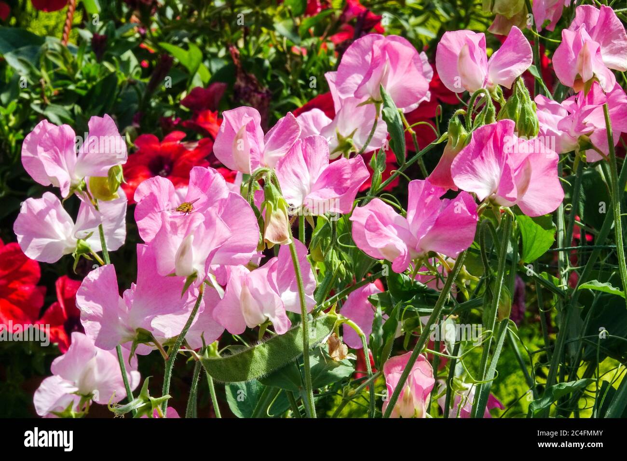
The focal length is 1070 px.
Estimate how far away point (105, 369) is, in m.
0.517
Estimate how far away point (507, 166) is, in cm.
40.5
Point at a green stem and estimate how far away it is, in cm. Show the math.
Position in the image: (493, 310)
Edge pixels: (476, 416), (508, 212)
Apparent size = √((508 − 476)² + (416 − 212)²) = 206 px
True size ≈ 8.1 cm
Distance from the camera = focal length × true size ÷ apparent size = 1070 × 8.1 ÷ 206 = 42.1 cm
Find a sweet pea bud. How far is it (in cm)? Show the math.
Position in the image: (275, 217)
Edge pixels: (270, 181), (278, 244)
Apparent size = √((278 − 270)² + (244 − 181)²) = 64 px
True size ≈ 2.4 cm
Distance from the camera = focal length × true size ÷ apparent size = 1070 × 2.4 ÷ 64 = 40.1 cm
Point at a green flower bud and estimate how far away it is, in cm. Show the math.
Position in the image: (521, 111)
Edge pixels: (516, 79), (528, 137)
Apparent size = √((528 − 516)² + (137 − 79)²) = 59 px
True size ≈ 2.4 cm
Distance from the camera = focal length × true size ÷ apparent size = 1070 × 2.4 ÷ 59 = 43.5 cm
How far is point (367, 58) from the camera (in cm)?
52.8
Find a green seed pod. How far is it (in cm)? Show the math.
Position in the image: (268, 354)
Edge pixels: (212, 376), (334, 323)
Apparent size = √((334 − 212)² + (376 − 323)²) = 133 px
True size ≈ 5.3 cm
Distance from the camera = focal length × true size ÷ apparent size = 1070 × 5.3 ÷ 133 = 42.6 cm
